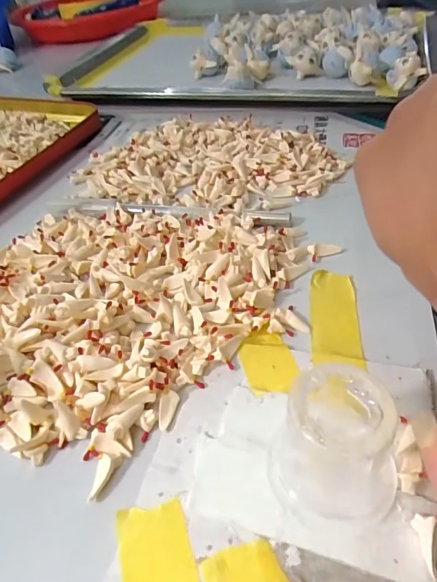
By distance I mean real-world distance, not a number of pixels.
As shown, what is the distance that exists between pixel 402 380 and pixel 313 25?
0.414 m

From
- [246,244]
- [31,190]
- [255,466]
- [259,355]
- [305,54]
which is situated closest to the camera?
[255,466]

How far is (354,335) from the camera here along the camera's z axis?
7.19 inches

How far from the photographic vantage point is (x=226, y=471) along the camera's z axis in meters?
0.141

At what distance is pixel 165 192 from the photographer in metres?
0.272

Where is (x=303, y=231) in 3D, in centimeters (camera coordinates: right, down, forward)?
(4.6, -3.2, 23.8)

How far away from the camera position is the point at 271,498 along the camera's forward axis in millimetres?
133

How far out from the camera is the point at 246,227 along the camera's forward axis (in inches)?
8.70

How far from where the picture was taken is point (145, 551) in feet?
0.423

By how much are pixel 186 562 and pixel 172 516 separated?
1.3 cm

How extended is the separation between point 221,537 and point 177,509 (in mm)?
16

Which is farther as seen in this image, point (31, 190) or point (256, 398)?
point (31, 190)

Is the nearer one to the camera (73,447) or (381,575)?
(381,575)

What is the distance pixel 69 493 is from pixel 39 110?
358mm

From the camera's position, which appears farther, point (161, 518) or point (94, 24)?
point (94, 24)

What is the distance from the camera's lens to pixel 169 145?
12.18 inches

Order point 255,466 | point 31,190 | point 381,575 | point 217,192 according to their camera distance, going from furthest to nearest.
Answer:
point 31,190 > point 217,192 > point 255,466 > point 381,575

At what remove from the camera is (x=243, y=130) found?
313 mm

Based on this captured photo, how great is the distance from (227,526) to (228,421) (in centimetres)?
3.3

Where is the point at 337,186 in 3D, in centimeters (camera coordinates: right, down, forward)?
(7.3, -6.4, 26.7)

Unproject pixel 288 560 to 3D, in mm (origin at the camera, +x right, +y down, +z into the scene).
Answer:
(19, 74, 124)

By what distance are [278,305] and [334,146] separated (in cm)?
16.1

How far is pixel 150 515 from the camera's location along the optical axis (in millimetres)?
137
